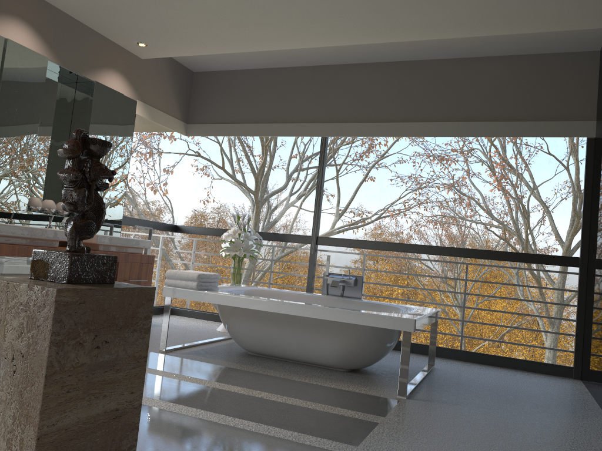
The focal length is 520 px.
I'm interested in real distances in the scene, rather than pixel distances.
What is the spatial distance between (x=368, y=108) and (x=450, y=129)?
0.90 metres

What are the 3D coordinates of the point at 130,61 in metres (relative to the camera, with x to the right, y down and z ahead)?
(-1.78, -1.65, 5.43)

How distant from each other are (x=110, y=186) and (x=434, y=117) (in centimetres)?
335

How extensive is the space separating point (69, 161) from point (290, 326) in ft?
9.30

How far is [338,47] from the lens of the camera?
5.31 m

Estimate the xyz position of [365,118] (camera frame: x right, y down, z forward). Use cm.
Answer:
(70, -109, 558)

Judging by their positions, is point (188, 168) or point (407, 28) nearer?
point (407, 28)

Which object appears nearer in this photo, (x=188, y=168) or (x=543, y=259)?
(x=543, y=259)

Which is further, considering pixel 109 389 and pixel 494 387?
pixel 494 387

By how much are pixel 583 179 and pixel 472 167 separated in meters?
1.39

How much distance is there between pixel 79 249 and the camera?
1251mm

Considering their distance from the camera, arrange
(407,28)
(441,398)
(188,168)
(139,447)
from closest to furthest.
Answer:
(139,447)
(441,398)
(407,28)
(188,168)

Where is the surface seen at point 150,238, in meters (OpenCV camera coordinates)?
(-1.58, 0.19, 5.47)

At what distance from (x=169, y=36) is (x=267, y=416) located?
3721 millimetres

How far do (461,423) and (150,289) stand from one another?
2190mm

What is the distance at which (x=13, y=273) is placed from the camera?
12.6 ft

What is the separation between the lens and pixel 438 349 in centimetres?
508

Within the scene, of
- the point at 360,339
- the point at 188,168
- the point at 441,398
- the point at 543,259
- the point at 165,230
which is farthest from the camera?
the point at 188,168

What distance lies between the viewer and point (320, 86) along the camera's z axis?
5822 millimetres

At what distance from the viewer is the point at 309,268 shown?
18.5ft

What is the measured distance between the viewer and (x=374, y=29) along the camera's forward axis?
435cm

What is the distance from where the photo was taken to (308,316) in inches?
141

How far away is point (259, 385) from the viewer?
3.27m
